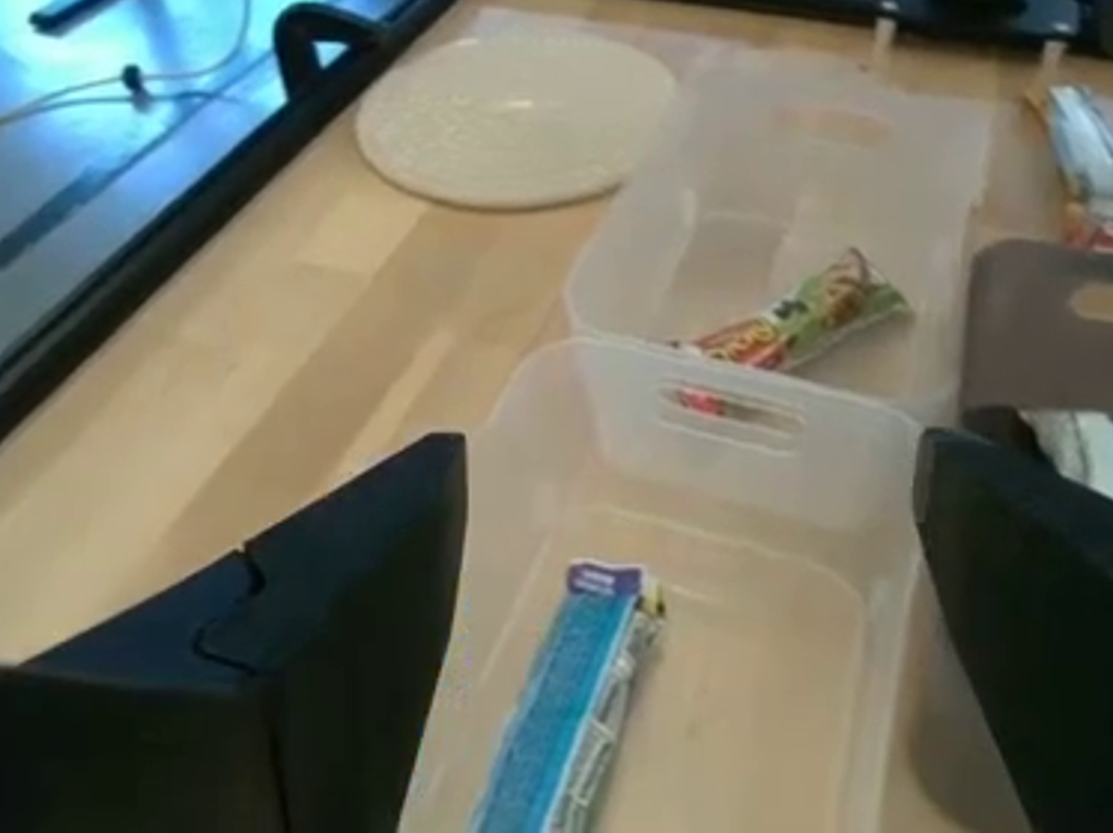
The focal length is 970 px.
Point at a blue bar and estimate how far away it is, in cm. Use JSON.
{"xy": [574, 685], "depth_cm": 30.7}
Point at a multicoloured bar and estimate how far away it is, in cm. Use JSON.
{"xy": [789, 320], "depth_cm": 42.8}
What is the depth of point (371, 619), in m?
0.077
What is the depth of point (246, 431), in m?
0.425
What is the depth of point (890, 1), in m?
0.661
